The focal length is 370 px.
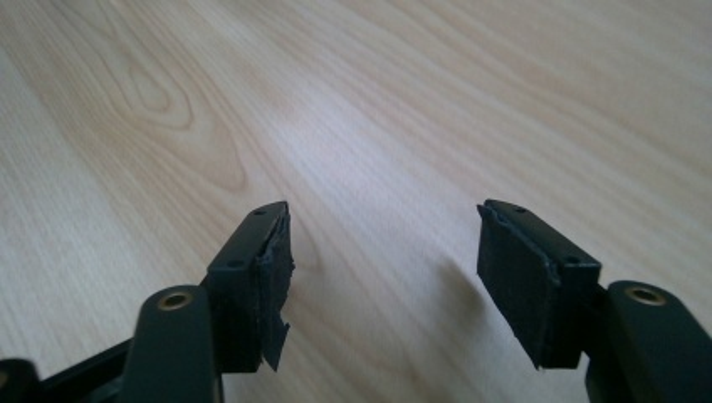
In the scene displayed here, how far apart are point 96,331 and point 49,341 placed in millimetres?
12

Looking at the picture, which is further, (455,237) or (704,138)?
(704,138)

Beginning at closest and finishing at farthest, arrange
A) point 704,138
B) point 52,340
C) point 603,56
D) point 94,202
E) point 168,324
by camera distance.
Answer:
1. point 168,324
2. point 52,340
3. point 94,202
4. point 704,138
5. point 603,56

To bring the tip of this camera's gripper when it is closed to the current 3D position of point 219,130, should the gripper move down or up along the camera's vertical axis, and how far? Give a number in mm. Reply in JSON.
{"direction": "up", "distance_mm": 34}

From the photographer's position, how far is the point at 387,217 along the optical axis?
0.123 metres

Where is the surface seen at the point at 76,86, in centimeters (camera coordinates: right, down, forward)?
(-11.3, -4.6, 14.6)

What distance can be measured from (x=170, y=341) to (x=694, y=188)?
17.4cm

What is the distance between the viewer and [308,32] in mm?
169

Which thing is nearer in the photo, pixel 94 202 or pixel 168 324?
pixel 168 324

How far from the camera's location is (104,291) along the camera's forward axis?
10.7cm

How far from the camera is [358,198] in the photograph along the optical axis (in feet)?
0.413

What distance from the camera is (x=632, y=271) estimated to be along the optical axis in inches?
4.60

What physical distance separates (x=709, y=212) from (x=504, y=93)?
0.275ft

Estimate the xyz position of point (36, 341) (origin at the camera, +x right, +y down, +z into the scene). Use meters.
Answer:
(-0.088, 0.039, 0.100)

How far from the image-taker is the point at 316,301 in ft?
0.355

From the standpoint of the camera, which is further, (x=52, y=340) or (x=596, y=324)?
(x=52, y=340)

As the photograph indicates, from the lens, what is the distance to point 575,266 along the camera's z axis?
6.4cm

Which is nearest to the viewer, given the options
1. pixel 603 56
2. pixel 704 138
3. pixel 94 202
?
pixel 94 202

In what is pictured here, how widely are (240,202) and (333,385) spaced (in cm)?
6.5

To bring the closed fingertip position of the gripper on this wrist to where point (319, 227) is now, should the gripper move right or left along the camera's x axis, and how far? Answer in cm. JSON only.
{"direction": "left", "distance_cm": 2.0}

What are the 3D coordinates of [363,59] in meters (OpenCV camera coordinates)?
(0.004, -0.062, 0.161)

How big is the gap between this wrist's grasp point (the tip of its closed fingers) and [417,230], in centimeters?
1.5

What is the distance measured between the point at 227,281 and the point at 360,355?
5.3 cm

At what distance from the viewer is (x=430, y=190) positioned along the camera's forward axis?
0.129 m

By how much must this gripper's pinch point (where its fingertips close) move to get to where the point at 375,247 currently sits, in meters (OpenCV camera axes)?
(-0.002, 0.008, 0.005)

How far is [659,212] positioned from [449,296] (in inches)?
3.34

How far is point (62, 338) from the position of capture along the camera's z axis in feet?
0.329
